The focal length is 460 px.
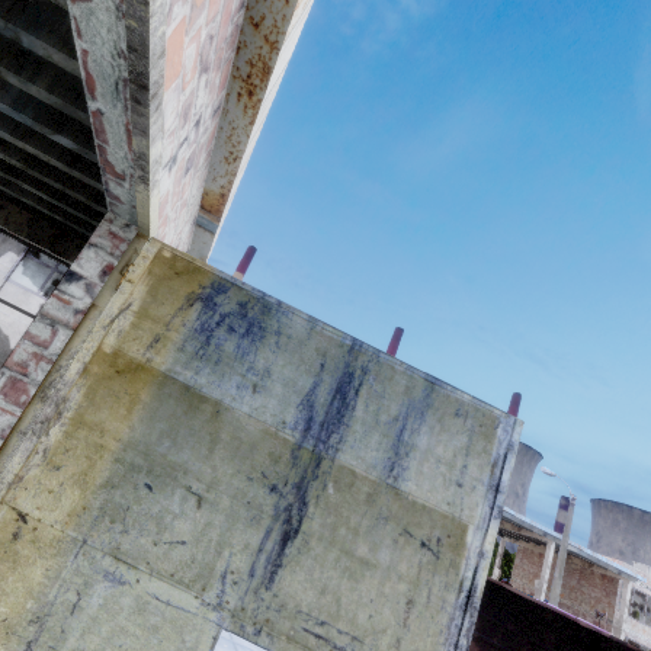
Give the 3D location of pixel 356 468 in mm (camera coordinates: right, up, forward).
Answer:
(165, -849, 2902)

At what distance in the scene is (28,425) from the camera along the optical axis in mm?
2458

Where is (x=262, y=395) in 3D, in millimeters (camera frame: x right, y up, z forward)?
(-401, -421, 2838)

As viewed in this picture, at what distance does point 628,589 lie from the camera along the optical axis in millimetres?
38880

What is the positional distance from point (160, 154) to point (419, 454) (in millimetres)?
2303

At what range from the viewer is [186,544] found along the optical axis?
100.0 inches

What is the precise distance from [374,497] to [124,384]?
1.62 m

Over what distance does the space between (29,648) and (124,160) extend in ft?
8.02

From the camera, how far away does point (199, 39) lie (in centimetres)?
186

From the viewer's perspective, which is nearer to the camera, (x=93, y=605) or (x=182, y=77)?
(x=182, y=77)

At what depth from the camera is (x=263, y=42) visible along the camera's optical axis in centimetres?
247

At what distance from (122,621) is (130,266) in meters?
1.93

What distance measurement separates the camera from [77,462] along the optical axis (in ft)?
8.09

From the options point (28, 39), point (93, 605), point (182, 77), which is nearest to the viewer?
point (182, 77)

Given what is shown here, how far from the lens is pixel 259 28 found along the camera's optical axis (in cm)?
239

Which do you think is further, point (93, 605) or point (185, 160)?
point (185, 160)

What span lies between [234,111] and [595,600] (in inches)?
1955

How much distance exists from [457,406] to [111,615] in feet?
7.58

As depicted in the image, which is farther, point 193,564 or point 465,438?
point 465,438

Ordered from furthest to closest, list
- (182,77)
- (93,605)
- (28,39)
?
(28,39)
(93,605)
(182,77)

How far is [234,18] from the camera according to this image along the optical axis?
221 cm

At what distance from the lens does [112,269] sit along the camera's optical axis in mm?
2782

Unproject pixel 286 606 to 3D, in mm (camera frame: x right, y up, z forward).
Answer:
(-229, -1510, 2619)
